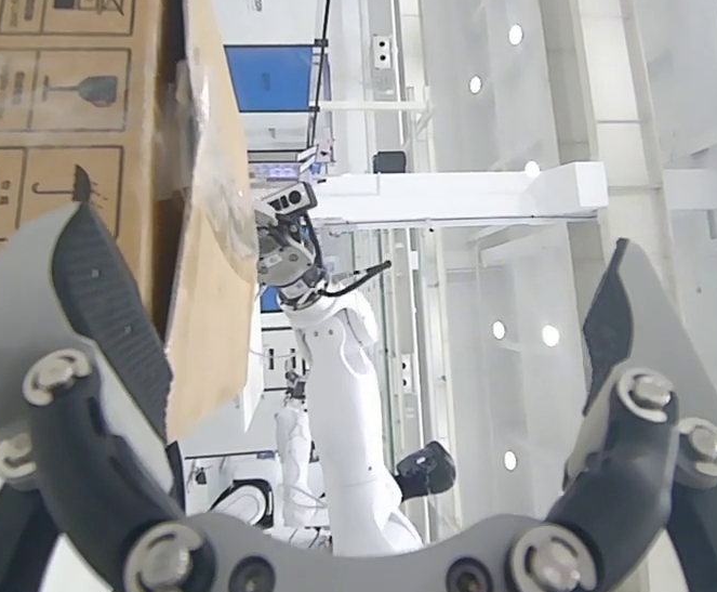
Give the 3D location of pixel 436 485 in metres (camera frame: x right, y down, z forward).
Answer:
(0.320, 0.770, 2.236)

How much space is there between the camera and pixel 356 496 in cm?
65.5

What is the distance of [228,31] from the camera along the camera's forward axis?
3649 millimetres

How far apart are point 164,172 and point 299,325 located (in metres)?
0.463

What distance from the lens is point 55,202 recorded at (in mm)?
176

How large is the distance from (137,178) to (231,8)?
3.846m

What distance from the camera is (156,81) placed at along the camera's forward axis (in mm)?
186

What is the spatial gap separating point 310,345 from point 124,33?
1.645 ft

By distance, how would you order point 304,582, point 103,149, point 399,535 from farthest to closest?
point 399,535 > point 103,149 > point 304,582

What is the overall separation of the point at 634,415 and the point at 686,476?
0.014m

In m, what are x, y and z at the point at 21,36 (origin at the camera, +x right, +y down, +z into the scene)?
(-0.128, -0.097, 0.179)

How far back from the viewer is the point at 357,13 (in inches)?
242.61

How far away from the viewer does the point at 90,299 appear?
0.096 meters

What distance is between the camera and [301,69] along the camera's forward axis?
13.307ft

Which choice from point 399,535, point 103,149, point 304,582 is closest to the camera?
point 304,582

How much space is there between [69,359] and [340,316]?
0.572 meters

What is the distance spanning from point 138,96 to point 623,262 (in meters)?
0.170

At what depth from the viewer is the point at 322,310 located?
63.7 centimetres

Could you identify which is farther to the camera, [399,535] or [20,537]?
[399,535]

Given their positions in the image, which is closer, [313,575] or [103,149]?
[313,575]

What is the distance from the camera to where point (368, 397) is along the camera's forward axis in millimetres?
665

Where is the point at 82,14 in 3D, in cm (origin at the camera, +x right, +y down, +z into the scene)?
(-10.7, -10.7, 18.2)
